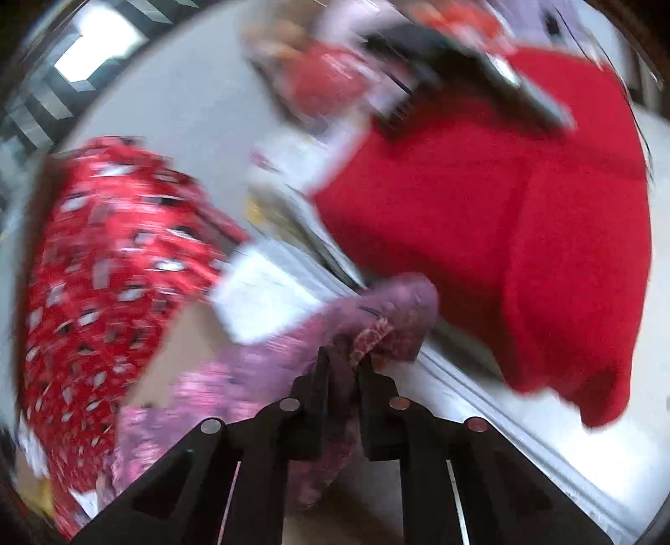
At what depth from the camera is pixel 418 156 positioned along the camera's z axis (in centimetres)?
21.1

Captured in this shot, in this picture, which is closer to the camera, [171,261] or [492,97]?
[492,97]

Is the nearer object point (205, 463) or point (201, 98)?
point (205, 463)

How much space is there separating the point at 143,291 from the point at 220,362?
268mm

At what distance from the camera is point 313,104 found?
34.9cm

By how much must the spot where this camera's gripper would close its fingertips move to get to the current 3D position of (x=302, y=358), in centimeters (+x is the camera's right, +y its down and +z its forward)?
(-2.1, 0.2, 0.2)

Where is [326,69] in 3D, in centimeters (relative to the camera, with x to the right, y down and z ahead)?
(-2.1, -34.5, 30.3)

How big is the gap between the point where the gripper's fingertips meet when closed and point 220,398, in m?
0.083

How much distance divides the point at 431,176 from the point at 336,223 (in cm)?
11.7

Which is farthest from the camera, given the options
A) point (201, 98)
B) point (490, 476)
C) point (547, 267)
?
point (201, 98)

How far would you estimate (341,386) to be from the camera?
0.323ft

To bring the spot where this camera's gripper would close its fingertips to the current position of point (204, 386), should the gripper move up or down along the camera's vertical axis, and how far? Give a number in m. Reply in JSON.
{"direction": "down", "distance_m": 0.032}

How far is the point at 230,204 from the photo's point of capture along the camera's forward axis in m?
0.629

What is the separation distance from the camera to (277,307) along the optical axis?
0.230 metres

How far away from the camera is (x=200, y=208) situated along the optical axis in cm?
35.1

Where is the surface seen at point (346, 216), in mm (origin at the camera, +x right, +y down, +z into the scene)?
(7, -70, 256)

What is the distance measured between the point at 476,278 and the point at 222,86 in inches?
28.12

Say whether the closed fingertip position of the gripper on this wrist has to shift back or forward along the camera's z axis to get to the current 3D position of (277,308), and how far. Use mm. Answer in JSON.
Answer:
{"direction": "forward", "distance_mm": 100}

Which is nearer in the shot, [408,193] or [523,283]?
[523,283]

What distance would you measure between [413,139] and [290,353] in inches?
8.91

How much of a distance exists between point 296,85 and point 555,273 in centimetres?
44.5

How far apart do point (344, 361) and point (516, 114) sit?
243mm

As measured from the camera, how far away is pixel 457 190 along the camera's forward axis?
17.7 centimetres

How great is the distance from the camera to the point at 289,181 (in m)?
0.345

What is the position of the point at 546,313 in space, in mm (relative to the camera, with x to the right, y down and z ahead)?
(130, 17, 123)

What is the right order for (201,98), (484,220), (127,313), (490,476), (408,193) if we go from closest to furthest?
(490,476), (484,220), (408,193), (127,313), (201,98)

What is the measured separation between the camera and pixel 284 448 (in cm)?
6.3
